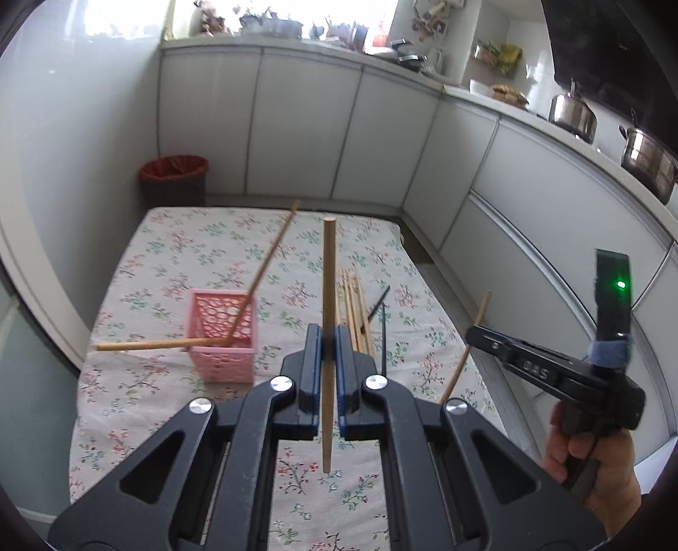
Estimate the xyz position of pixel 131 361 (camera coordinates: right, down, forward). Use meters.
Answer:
(-0.260, 0.125, 0.257)

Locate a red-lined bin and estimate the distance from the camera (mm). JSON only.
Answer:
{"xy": [174, 178], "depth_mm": 674}

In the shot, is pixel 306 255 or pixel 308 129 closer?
pixel 306 255

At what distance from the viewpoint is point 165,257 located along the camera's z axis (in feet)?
1.33

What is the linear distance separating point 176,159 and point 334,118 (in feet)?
2.13

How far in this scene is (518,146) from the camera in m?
0.62

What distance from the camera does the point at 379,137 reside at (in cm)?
103.7

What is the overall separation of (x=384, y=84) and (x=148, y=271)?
3.475 ft

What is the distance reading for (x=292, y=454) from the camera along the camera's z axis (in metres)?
0.24

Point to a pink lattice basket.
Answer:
[222,330]

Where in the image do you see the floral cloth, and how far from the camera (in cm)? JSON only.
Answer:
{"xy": [204, 254], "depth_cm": 43.2}

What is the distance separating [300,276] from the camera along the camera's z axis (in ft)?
1.48

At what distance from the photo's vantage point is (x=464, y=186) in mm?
894

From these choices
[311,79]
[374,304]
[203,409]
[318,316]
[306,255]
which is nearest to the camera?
[203,409]

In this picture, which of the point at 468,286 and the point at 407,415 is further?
the point at 468,286

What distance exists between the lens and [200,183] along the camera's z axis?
77.9 cm

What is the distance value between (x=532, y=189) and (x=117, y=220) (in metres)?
1.26

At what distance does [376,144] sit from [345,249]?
75.3 cm

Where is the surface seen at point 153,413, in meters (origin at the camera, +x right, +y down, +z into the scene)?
(-0.207, 0.174, 0.221)

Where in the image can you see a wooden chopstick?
(327, 271)

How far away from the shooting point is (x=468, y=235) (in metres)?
0.90
